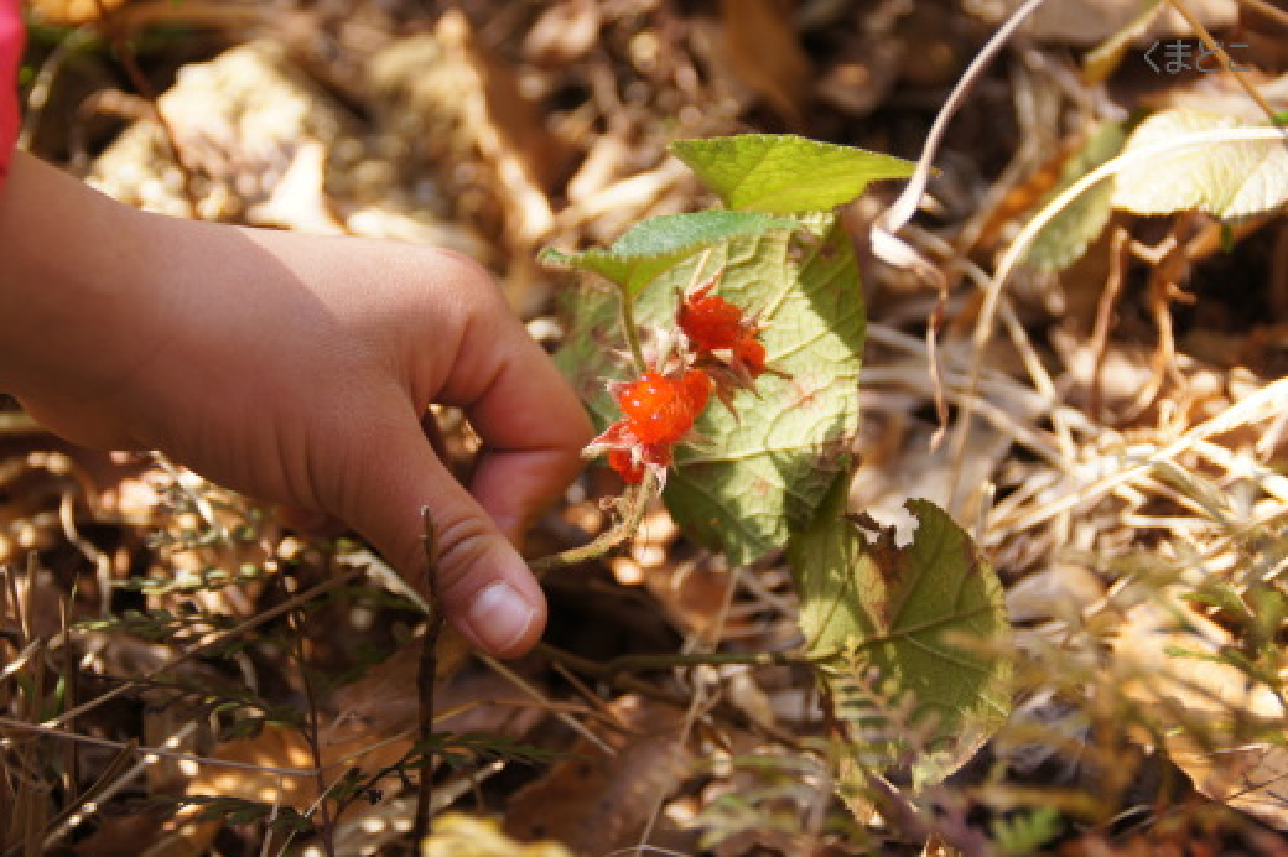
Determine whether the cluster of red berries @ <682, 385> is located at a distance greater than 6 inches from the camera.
Yes.
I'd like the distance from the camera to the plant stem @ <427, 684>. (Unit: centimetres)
22.2 centimetres.
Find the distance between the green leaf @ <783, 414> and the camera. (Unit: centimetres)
24.7 centimetres.
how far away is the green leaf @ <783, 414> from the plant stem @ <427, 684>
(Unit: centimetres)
6.6 centimetres.
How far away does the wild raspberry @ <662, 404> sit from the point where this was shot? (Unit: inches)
8.2 inches.
